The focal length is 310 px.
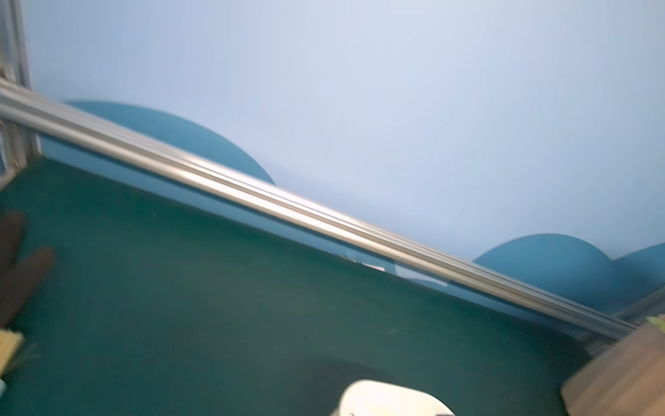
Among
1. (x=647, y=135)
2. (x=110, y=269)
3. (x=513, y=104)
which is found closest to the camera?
(x=110, y=269)

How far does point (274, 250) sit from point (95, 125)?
285 millimetres

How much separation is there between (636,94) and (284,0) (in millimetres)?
460

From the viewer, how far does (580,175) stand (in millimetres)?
544

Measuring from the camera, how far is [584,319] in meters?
0.654

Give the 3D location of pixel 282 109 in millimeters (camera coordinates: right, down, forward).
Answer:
(-71, -123, 427)

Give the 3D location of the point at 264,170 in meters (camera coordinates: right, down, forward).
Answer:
(-0.106, -0.052, 0.470)

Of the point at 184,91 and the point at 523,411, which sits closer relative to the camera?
the point at 184,91

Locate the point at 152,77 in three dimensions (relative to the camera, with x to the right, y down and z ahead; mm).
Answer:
(-231, -155, 380)

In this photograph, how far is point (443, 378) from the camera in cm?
45.7

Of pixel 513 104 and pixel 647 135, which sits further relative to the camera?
pixel 647 135

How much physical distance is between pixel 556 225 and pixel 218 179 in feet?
1.845

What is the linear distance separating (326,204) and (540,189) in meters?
0.334

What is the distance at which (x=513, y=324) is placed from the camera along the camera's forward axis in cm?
64.5

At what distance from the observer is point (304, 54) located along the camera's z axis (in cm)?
39.6

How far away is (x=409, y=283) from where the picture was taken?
1.893 feet

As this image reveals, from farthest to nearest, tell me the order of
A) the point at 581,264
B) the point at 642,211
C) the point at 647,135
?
1. the point at 581,264
2. the point at 642,211
3. the point at 647,135

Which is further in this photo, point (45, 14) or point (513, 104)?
point (513, 104)

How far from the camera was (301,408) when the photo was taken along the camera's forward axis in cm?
32.4

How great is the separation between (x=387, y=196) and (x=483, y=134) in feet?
0.493

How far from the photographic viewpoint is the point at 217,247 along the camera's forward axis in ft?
1.381

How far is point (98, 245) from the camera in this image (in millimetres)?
333

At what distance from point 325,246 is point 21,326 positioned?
1.313 ft
